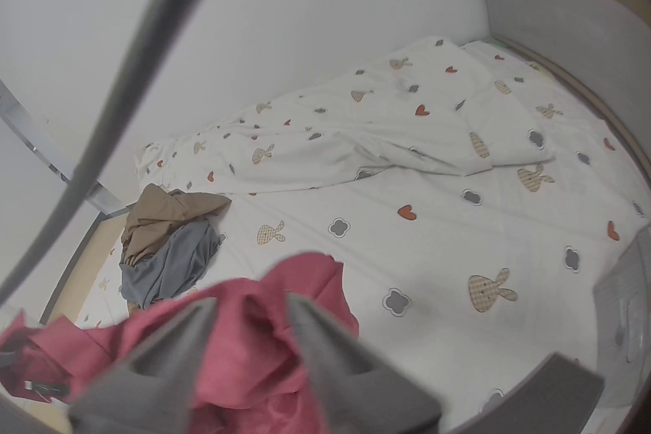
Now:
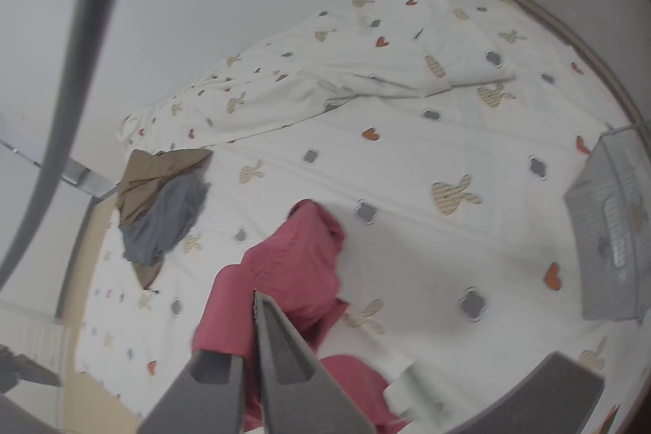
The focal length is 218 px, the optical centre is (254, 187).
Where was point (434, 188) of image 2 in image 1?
[471, 281]
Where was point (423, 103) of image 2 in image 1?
[463, 183]
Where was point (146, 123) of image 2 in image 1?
[166, 156]
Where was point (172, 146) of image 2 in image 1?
[189, 186]
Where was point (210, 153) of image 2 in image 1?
[229, 202]
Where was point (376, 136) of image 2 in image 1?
[413, 216]
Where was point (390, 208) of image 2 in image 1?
[424, 301]
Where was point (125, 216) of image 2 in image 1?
[129, 255]
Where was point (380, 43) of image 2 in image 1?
[420, 111]
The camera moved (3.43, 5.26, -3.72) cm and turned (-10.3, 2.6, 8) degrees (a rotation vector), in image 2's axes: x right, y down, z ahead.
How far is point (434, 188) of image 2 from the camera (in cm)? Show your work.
Match in image 1: (471, 281)
Lens distortion: too large to triangulate
Depth by eye ≈ 31.1 cm
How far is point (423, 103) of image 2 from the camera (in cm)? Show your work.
Match in image 1: (463, 183)
Lens distortion: too large to triangulate
Depth by eye ≈ 38.2 cm
